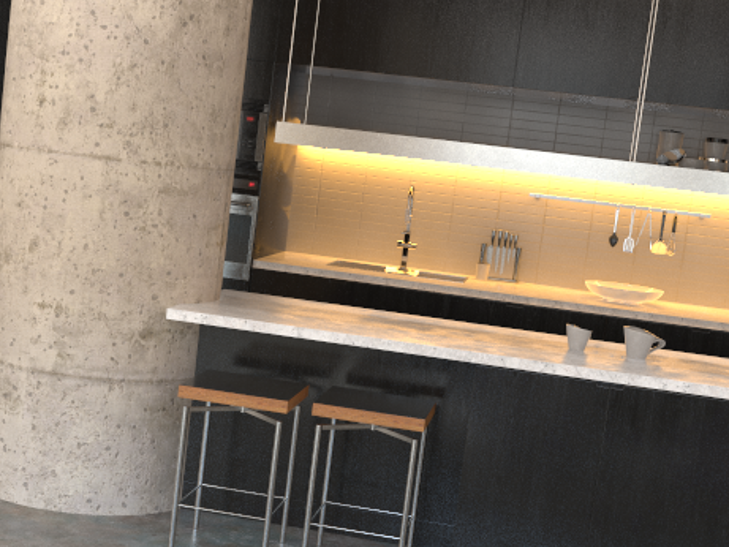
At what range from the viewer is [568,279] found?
9.43 m

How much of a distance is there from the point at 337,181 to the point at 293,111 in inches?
23.4

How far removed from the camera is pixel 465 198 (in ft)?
31.1

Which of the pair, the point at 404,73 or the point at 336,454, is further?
the point at 404,73

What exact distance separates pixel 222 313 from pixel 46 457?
1.00m

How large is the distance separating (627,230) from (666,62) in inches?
56.8

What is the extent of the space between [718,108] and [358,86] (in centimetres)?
248

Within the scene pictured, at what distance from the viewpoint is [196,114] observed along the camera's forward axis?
6.05 meters

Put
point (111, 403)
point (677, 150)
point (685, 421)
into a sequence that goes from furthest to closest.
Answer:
point (677, 150), point (111, 403), point (685, 421)

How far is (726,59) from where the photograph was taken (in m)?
8.20

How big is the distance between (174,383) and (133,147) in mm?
1063

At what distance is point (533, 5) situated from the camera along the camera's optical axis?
27.3 feet

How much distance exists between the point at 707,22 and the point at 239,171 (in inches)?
114

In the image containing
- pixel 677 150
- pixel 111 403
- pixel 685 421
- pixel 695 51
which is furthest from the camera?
pixel 677 150

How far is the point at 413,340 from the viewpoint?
5.88 metres

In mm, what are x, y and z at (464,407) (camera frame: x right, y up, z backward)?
(432, -583, -6125)

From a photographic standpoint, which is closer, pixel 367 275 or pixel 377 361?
pixel 377 361

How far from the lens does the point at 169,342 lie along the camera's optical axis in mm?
6132

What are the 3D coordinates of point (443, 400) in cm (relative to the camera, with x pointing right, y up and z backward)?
(34, -56, -614)

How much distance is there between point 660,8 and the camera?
324 inches

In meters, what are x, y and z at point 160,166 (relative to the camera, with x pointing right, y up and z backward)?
(-0.87, 0.46, -5.98)

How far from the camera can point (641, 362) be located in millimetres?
6062

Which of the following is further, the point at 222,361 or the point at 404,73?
the point at 404,73
